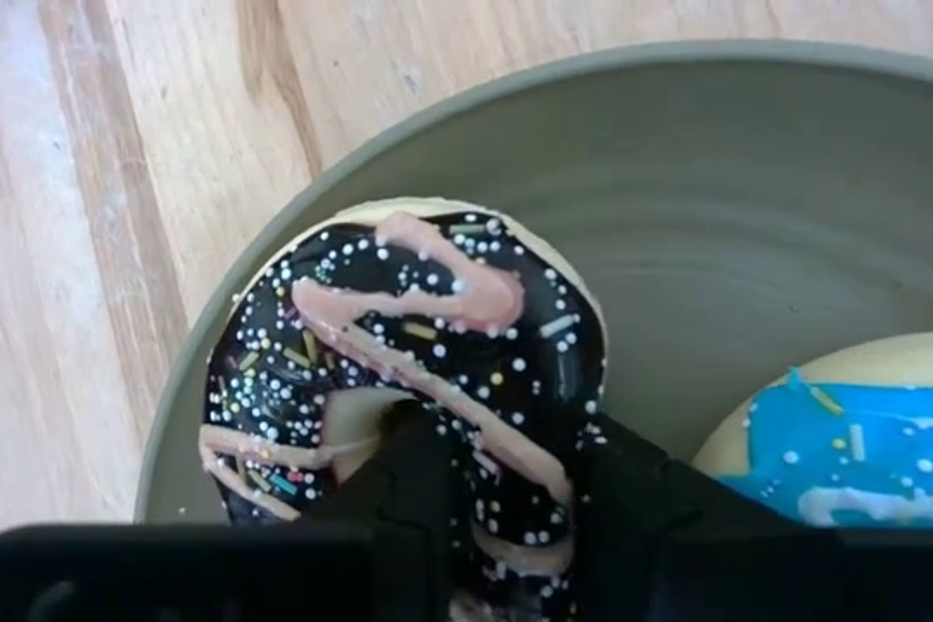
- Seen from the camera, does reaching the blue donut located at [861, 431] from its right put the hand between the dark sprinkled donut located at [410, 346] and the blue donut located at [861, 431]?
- no
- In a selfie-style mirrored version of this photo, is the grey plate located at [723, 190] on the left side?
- yes
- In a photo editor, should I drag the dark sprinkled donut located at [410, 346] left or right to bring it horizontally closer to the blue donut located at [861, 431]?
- right
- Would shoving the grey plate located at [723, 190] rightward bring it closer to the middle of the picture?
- no
